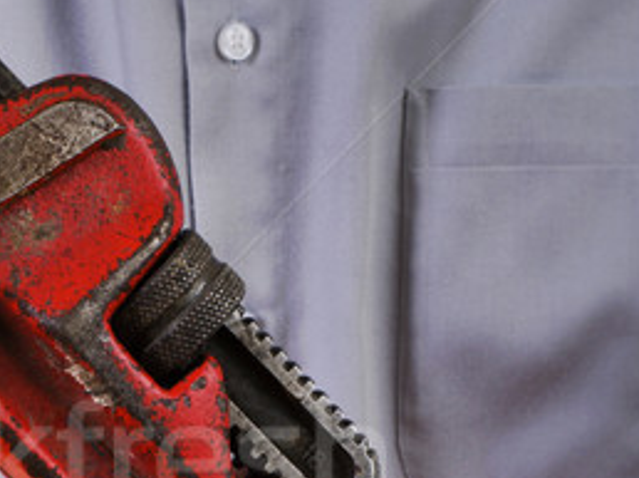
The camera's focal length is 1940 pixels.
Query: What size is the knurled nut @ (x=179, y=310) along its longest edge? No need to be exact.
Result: About 35 millimeters.
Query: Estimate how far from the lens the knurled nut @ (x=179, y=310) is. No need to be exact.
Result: I'd say 507 millimeters.
